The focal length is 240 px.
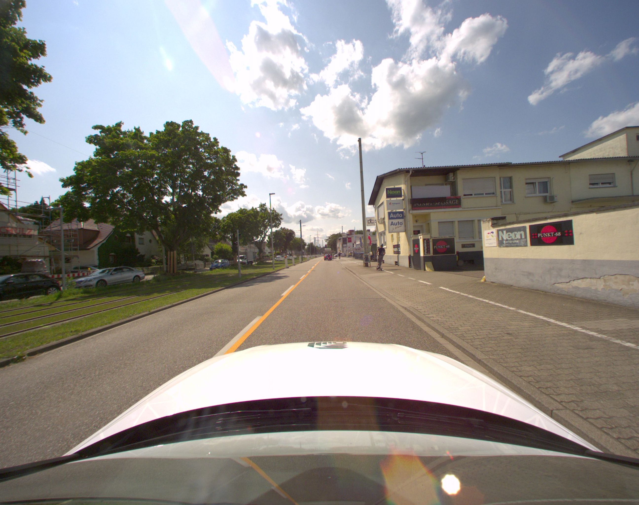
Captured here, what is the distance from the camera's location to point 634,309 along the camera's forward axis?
457 cm

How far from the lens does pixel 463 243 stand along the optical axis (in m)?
17.6

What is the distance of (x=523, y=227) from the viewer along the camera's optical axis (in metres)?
7.19

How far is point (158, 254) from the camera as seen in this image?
41155 mm

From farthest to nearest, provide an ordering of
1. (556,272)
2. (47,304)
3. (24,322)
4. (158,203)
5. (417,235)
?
(158,203)
(417,235)
(47,304)
(24,322)
(556,272)

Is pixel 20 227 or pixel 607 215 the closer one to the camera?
pixel 607 215

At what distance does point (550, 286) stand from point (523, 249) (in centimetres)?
125

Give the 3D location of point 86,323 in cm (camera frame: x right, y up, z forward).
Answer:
(-606, -182, 610)

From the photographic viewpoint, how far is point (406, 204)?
57.8ft

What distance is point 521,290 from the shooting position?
702 cm

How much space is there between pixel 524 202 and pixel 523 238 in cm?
1525

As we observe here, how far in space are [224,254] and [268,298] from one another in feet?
212

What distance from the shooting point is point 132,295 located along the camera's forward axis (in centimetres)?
1176

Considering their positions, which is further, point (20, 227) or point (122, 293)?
point (20, 227)

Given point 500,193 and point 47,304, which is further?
point 500,193

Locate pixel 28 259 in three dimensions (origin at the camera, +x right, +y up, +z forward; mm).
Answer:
(-28646, -766, 23181)

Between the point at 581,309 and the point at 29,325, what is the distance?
13.2 metres

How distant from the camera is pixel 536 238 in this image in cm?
679

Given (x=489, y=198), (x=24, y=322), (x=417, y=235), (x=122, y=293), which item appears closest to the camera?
(x=24, y=322)

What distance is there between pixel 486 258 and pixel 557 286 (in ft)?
8.89

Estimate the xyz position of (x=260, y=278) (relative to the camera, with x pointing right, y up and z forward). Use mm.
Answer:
(-4606, -1952, 17265)

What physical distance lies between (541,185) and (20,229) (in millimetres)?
45403

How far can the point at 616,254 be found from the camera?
4949 mm
